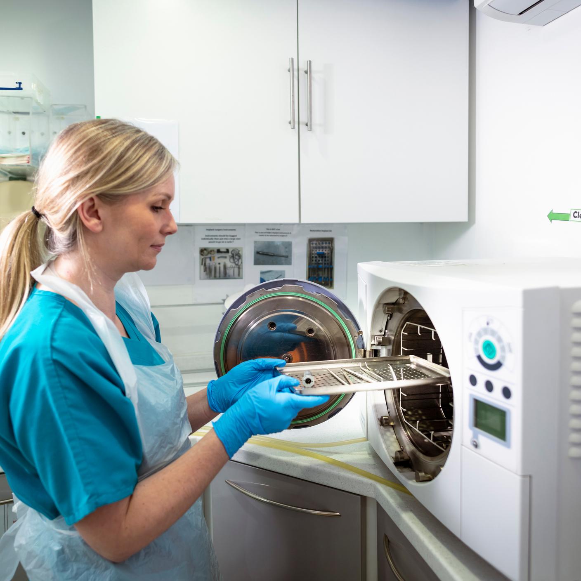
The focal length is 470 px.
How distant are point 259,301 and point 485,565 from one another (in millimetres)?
692

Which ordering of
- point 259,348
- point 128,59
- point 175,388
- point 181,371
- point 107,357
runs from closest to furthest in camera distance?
1. point 107,357
2. point 175,388
3. point 259,348
4. point 128,59
5. point 181,371

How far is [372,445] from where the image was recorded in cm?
110

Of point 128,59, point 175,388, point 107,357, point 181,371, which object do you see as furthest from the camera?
point 181,371

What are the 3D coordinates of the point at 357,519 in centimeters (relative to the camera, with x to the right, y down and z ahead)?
(16, 53, 109)

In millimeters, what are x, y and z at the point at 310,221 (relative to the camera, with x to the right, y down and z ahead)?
(65, -224, 1543)

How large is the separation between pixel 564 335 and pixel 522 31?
3.85ft

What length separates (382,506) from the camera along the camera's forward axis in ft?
3.26

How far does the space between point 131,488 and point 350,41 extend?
1.40 metres

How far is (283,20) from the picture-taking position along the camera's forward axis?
4.75 feet

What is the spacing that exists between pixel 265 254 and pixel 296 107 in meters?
0.59

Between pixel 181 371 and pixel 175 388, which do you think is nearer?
pixel 175 388

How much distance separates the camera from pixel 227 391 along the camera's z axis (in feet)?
3.63

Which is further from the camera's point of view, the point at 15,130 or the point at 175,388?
the point at 15,130

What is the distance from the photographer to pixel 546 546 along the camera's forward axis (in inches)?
24.5

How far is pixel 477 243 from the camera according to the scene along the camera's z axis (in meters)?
1.68

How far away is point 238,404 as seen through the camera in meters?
0.89

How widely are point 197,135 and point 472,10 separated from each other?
1.04m

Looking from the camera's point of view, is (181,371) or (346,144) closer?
(346,144)

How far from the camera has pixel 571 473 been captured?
63cm

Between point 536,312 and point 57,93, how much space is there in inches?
69.0

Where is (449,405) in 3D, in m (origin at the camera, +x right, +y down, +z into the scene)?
(0.35, 0.25, 1.05)

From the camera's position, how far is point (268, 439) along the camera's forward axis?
126cm
